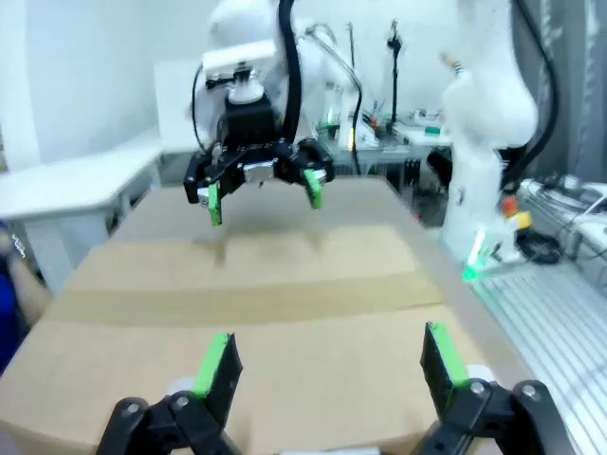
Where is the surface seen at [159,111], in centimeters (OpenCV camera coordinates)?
(-81.9, -69.2, 177.1)

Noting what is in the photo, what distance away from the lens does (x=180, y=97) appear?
1.761 meters

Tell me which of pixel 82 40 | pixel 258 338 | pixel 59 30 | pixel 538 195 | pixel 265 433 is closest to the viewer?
pixel 265 433

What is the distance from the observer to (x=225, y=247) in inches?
13.91

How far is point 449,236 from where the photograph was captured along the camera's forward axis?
730 millimetres

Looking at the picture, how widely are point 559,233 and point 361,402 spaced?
35.20 inches

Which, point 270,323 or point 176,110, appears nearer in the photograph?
point 270,323

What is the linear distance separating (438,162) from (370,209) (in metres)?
1.577

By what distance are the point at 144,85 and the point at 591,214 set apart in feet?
9.871

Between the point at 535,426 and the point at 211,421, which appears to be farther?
the point at 211,421

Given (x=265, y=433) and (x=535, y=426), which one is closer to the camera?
(x=535, y=426)

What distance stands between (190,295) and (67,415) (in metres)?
0.147

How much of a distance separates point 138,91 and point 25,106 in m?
1.322

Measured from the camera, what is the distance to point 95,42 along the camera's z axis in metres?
1.643

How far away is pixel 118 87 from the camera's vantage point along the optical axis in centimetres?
205.3

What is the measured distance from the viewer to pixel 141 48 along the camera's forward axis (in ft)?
7.628

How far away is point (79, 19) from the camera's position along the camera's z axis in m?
1.413

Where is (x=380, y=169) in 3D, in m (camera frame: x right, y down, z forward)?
(0.470, -0.385, 2.038)

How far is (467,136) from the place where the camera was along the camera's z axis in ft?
2.096

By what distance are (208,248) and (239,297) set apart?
0.093 metres

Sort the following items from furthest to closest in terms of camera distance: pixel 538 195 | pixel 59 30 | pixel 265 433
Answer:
pixel 59 30
pixel 538 195
pixel 265 433

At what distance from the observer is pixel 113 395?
179 mm

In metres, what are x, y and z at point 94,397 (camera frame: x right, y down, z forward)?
(-0.135, 0.107, 0.176)
